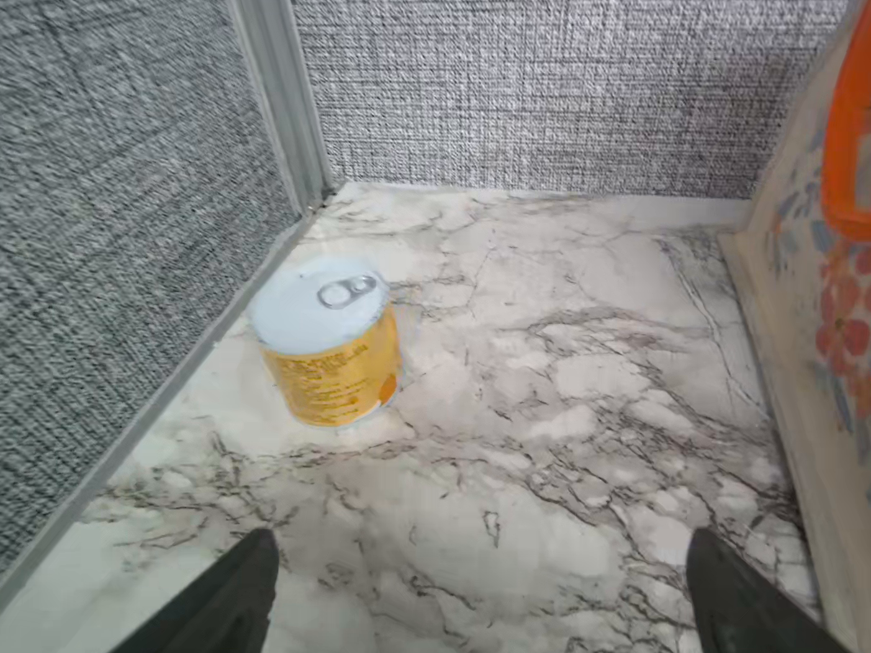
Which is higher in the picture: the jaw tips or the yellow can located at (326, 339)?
the yellow can located at (326, 339)
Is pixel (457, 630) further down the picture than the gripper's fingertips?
yes
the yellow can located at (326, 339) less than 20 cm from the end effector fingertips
yes
